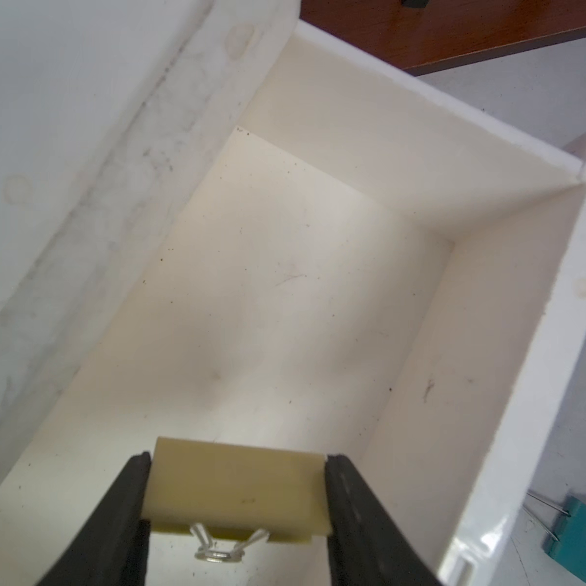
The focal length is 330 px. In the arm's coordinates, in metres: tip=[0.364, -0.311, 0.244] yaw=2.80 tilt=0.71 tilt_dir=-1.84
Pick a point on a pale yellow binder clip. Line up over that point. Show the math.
Pale yellow binder clip: pixel (235, 487)
Where the gripper would land: (245, 474)
Offset right in the picture ~ -0.002 m
Offset up in the picture ~ 0.000 m
Picture right, in the arm's axes = (cos(yaw), sin(yaw)) = (cos(2.80), sin(2.80)) = (-0.942, 0.335)
Picture up, in the arm's axes = (-sin(yaw), cos(yaw)) = (-0.335, -0.942)
Move = offset right * picture right + offset up * picture up = -0.002 * (-0.942, 0.335) + 0.000 * (-0.335, -0.942) = (0.002, -0.001) m
New position = tip + move = (0.364, -0.311) + (0.002, -0.001) = (0.366, -0.312) m
Distance to move = sqrt(0.002**2 + (-0.001)**2) = 0.002 m
Lined up already (within 0.02 m)? 0.002 < 0.02, so yes
